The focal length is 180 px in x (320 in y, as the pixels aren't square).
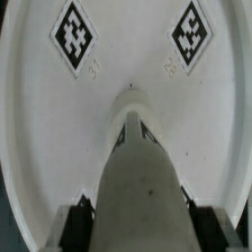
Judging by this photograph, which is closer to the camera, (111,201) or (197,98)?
(111,201)

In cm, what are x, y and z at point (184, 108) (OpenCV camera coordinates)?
(4.6, -0.7, 14.7)

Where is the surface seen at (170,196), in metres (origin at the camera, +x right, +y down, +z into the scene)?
(0.016, 0.015, 0.066)

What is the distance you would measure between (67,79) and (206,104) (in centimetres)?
11.2

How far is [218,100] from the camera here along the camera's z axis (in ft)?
0.482

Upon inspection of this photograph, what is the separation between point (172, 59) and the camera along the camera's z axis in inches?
5.51

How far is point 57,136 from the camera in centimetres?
14.6

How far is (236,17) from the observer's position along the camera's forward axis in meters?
0.132

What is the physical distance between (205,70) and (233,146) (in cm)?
4.7

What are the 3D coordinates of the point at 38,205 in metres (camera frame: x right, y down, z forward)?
(-0.076, 0.039, 0.153)

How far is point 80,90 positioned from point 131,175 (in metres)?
0.085

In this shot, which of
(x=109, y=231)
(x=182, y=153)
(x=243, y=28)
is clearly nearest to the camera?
(x=109, y=231)

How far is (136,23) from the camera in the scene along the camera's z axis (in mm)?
134

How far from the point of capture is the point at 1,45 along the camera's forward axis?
0.124 meters

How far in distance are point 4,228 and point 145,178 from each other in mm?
155

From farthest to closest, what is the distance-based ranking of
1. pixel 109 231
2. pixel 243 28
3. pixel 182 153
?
1. pixel 182 153
2. pixel 243 28
3. pixel 109 231

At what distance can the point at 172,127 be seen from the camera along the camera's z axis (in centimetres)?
15.0

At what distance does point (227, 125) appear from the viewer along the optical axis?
0.494 ft

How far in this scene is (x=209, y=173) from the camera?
0.158 meters

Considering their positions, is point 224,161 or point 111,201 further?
point 224,161

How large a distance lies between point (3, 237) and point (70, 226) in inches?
5.07

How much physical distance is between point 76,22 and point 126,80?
45 mm

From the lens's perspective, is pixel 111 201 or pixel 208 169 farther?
pixel 208 169
